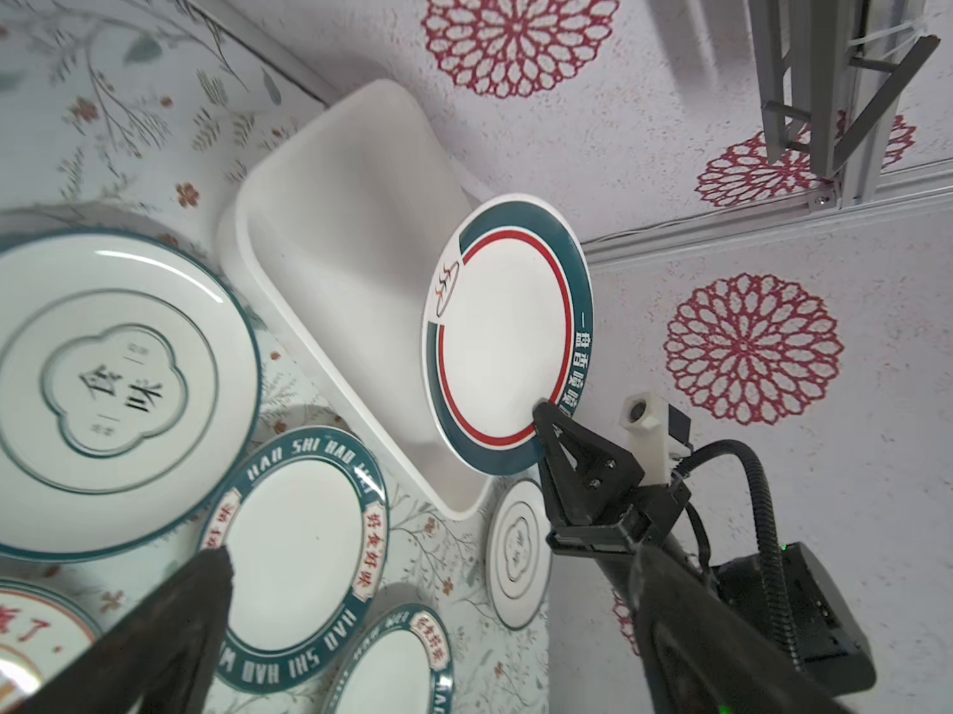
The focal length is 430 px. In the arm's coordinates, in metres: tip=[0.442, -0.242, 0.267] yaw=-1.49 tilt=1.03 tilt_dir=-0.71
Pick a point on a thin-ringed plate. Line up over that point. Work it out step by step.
Thin-ringed plate: at (510, 293)
Where the gripper would land: (110, 468)
Error right in the image ≈ 0.163 m
Error up in the image ≈ 0.102 m
Image right, in the arm's axes = (cos(yaw), sin(yaw)) = (cos(-1.49), sin(-1.49)) = (0.081, -0.997)
Image up, in the arm's axes = (-sin(yaw), cos(yaw)) = (0.997, 0.081)
Move = error right · image right + error up · image up = 0.163 · (0.081, -0.997) + 0.102 · (0.997, 0.081) = (0.115, -0.154) m
Goal = tip + move = (0.442, -0.242) + (0.115, -0.154) = (0.557, -0.396) m
Distance to move = √(0.115² + (-0.154)²) = 0.192 m
Already lined up (within 0.02 m)? 0.192 ≥ 0.02, so no
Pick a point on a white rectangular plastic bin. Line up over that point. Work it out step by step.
White rectangular plastic bin: at (344, 216)
Where the gripper would land: (110, 468)
Error right in the image ≈ 0.152 m
Error up in the image ≈ 0.197 m
Image right, in the arm's axes = (cos(yaw), sin(yaw)) = (cos(-1.49), sin(-1.49)) = (0.081, -0.997)
Image up, in the arm's axes = (-sin(yaw), cos(yaw)) = (0.997, 0.081)
Move = error right · image right + error up · image up = 0.152 · (0.081, -0.997) + 0.197 · (0.997, 0.081) = (0.209, -0.136) m
Goal = tip + move = (0.442, -0.242) + (0.209, -0.136) = (0.651, -0.378) m
Distance to move = √(0.209² + (-0.136)²) = 0.249 m
Already lined up (within 0.02 m)? 0.249 ≥ 0.02, so no
